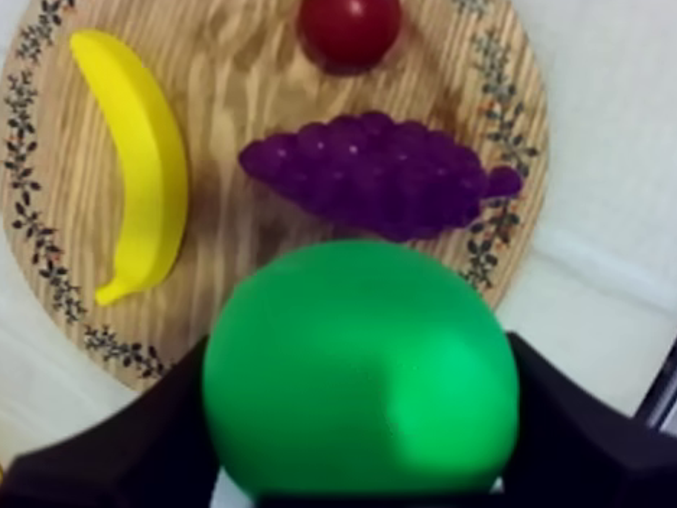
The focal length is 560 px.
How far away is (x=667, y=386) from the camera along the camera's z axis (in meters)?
0.33

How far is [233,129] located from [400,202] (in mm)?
114

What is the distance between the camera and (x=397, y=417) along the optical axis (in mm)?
90

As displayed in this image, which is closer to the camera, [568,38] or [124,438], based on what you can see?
[124,438]

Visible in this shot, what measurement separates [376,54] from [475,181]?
82 mm

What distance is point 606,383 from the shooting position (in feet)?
1.09

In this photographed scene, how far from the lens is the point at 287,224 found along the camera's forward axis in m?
0.32

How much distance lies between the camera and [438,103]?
0.30 metres

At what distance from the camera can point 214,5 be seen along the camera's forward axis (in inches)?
11.48

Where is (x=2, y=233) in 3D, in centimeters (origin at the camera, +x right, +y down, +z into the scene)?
(-22.6, -1.4, 32.5)

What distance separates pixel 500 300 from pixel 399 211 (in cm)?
9.7

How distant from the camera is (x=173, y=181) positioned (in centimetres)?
28.2

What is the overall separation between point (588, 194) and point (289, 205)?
0.18 metres

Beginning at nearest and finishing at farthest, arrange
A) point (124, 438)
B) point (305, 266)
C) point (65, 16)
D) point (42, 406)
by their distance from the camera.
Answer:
point (124, 438), point (305, 266), point (65, 16), point (42, 406)

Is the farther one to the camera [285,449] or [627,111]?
[627,111]

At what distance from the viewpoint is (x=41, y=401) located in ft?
1.16

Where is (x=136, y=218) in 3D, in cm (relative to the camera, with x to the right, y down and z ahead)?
(-10.7, -1.9, 28.3)
